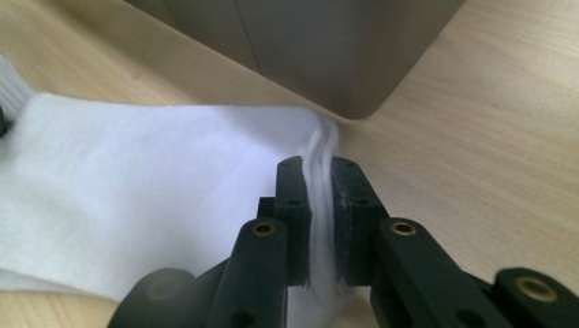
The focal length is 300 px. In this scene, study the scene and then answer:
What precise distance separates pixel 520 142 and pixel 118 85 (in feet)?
0.631

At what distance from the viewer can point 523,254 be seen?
9.8 centimetres

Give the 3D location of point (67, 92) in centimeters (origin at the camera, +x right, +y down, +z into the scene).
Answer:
(-12.3, -4.0, 16.3)

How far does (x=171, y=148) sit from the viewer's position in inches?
4.55

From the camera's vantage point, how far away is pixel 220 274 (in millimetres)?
63

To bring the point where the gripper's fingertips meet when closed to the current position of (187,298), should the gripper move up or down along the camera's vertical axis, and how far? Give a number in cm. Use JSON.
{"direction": "down", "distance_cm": 1.7}

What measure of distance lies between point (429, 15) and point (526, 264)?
0.091 m

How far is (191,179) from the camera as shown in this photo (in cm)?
10.5

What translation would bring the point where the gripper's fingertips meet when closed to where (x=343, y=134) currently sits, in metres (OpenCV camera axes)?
(0.015, -0.021, 0.015)

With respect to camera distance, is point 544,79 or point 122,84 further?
point 122,84

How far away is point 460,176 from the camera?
113 mm

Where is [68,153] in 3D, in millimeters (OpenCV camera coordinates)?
(-93, -5, 125)

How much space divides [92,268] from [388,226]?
0.308 feet

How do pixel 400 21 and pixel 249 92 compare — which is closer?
pixel 400 21

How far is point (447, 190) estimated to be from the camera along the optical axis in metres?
0.111

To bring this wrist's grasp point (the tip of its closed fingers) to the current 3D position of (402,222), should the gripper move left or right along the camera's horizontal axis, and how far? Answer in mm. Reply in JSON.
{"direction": "right", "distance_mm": 18}

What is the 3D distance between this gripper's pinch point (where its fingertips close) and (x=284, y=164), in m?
0.023

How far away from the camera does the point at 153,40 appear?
0.561 ft

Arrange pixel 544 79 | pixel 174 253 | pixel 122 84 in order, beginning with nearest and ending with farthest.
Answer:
pixel 174 253 < pixel 544 79 < pixel 122 84

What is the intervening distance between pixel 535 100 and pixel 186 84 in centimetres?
16.0

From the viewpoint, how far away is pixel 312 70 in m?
0.112

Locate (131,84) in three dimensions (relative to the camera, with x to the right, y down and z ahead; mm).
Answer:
(-84, -43, 158)

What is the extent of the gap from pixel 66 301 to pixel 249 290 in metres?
0.087

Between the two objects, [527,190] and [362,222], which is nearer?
[362,222]

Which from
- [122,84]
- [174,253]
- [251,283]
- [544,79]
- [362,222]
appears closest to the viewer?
[251,283]

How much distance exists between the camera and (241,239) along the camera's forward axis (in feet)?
0.211

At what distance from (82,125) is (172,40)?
0.225 ft
